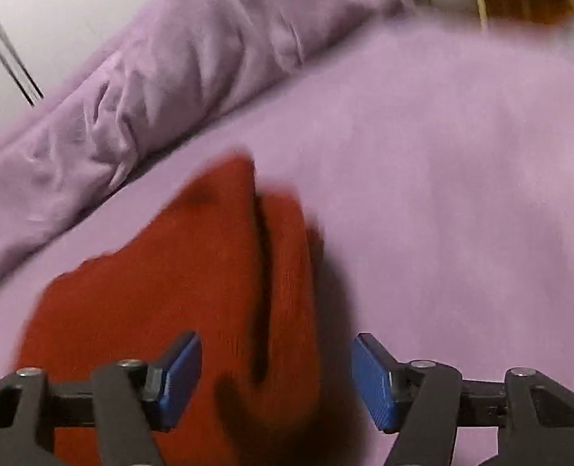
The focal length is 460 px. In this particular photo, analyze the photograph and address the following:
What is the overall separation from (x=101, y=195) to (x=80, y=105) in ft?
0.461

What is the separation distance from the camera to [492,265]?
0.222m

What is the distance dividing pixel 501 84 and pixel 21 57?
210.4cm

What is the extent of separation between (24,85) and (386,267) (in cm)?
213.3

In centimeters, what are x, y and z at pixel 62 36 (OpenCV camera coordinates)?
(-102.1, -90.2, 177.1)

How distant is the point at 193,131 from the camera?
62.8 cm

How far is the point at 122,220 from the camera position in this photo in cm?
52.3

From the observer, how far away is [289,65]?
604 mm

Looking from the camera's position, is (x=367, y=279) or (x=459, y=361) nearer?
(x=459, y=361)

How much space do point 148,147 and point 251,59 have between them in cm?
18.7

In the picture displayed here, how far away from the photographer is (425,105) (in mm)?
376

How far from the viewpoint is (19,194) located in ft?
2.018

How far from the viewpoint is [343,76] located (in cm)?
51.5

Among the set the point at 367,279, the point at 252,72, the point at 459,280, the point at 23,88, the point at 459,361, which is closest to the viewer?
the point at 459,361

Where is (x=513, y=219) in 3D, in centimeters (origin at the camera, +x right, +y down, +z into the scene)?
(12.8, -0.7, 23.6)

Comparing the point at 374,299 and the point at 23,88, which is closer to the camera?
the point at 374,299

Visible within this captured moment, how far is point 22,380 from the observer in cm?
7.9

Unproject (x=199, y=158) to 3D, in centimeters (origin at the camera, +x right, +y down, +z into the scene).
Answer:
(-10.7, -9.0, 54.5)

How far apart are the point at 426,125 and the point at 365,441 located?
0.848ft

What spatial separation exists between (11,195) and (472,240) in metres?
0.652

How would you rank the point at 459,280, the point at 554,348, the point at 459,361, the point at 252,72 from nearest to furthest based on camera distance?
the point at 554,348 → the point at 459,361 → the point at 459,280 → the point at 252,72

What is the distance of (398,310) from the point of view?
235 mm
